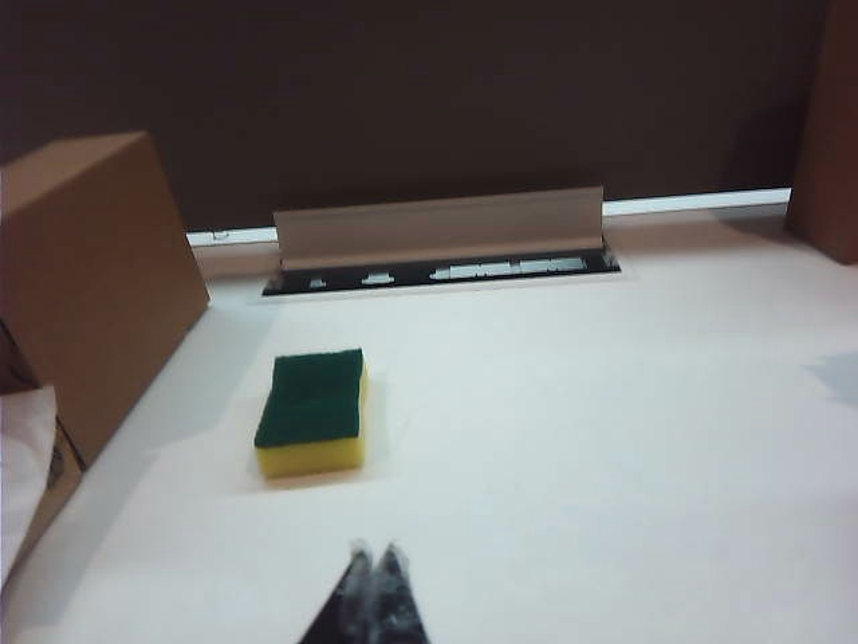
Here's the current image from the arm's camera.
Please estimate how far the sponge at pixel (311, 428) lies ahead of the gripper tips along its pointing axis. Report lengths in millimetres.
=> 249 mm
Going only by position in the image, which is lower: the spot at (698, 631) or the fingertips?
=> the spot at (698, 631)
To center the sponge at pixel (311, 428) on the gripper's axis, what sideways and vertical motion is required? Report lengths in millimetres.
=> 81 mm left, 196 mm down
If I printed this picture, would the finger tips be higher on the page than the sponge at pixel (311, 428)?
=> no
